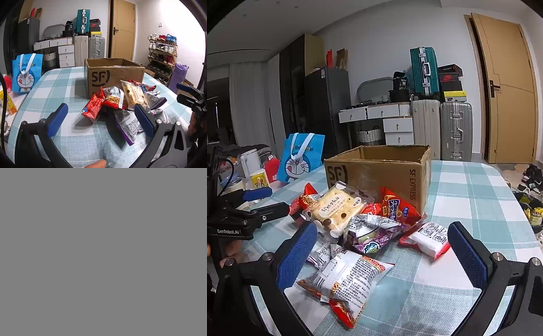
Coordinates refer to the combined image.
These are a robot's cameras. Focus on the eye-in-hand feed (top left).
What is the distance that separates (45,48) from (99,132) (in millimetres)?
2195

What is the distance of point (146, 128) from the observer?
7.2 centimetres

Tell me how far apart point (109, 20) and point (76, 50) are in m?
1.572

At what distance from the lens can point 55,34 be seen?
1.789 metres

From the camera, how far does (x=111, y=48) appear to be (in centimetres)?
256.3

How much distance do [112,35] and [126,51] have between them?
0.831 metres

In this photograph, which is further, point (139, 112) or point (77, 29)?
point (77, 29)

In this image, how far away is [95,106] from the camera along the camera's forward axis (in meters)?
0.185

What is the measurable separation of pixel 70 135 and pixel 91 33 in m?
2.268

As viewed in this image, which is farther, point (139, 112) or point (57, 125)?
point (139, 112)

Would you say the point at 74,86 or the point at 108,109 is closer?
the point at 108,109

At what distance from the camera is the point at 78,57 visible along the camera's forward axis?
2.033 m

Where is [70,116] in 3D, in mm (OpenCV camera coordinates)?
(-101, 115, 229)

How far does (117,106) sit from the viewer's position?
18.4 cm

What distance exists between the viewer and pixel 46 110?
0.243 meters

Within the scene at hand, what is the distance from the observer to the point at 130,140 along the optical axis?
0.422 feet

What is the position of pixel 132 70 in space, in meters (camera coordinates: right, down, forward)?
(0.120, -0.043, 0.296)
